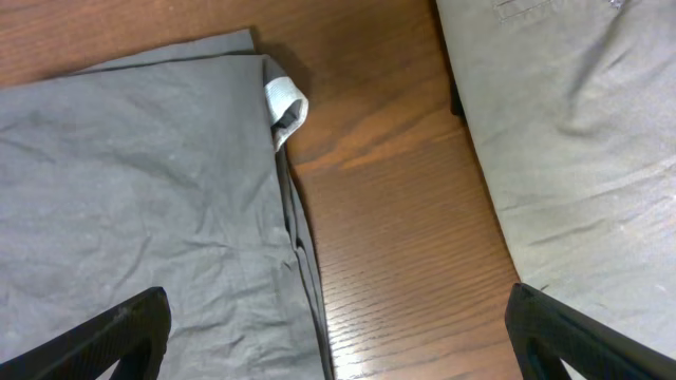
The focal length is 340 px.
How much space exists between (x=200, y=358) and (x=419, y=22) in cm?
31.7

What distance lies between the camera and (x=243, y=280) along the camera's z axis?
0.885 ft

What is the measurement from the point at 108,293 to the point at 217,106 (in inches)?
6.83

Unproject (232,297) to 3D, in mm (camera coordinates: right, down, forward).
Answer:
(-81, 86, 270)

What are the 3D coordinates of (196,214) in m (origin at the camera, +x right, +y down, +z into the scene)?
(-0.109, 0.021, 0.270)

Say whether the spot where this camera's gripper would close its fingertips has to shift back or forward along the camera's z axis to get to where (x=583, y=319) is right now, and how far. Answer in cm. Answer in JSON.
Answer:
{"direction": "back", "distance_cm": 2.3}

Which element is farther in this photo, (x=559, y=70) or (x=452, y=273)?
(x=452, y=273)

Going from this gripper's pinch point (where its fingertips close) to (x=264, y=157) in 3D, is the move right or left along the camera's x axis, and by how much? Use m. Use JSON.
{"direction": "left", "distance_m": 0.055}

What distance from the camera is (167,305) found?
0.326 feet

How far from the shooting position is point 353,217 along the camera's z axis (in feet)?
0.88

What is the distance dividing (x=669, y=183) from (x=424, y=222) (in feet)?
0.52

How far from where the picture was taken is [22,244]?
0.27m

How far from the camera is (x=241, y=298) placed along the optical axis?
0.27 m

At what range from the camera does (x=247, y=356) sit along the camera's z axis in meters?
0.27

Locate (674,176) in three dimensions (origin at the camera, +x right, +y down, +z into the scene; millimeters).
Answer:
(221, -8, 222)

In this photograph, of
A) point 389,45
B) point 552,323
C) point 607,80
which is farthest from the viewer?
point 389,45

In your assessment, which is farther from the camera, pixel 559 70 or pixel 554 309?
pixel 559 70

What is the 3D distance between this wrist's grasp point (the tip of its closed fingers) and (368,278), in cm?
17.9

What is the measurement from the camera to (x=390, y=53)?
0.880 feet

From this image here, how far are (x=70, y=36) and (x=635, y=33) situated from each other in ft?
1.34

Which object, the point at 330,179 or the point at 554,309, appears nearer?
the point at 554,309

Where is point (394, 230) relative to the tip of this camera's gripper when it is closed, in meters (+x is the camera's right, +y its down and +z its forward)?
(0.047, -0.002, 0.173)

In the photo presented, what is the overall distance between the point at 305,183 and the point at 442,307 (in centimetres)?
14.5

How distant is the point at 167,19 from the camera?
27.0cm

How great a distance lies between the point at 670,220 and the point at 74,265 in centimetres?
43.5

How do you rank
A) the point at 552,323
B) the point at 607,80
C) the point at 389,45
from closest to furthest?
the point at 552,323
the point at 607,80
the point at 389,45

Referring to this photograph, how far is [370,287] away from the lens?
269 mm
